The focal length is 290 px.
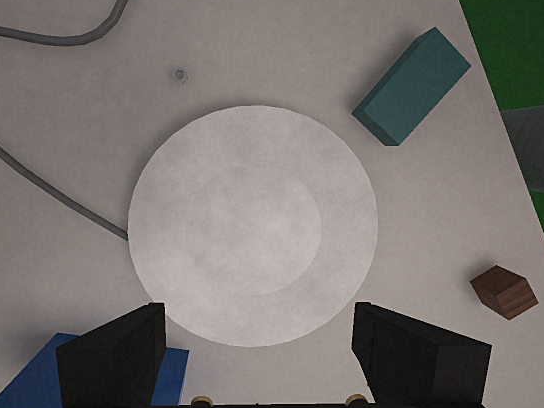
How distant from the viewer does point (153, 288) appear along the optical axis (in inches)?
8.72

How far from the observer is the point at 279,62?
0.711 feet

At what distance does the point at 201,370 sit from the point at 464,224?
0.258m

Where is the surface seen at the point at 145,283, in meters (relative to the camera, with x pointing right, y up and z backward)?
(-0.100, -0.062, -0.219)

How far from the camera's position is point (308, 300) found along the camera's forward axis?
245 mm

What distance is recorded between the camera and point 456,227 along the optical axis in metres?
0.261

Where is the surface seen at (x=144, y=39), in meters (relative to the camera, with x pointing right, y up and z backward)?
(-0.091, 0.116, -0.201)

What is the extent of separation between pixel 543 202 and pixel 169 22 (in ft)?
3.855

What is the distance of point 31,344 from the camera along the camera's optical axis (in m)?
0.230

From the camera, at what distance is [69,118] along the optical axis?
20.3 cm

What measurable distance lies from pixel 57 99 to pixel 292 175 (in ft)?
0.595

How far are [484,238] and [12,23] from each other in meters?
0.395

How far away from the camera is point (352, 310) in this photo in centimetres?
26.4

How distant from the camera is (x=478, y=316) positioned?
0.924 ft

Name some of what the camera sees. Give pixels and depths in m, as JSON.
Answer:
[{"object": "plate", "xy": [253, 226], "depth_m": 0.233}, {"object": "block", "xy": [411, 88], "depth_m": 0.213}, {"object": "cube", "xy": [504, 292], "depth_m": 0.248}, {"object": "nut", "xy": [175, 73], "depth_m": 0.204}]
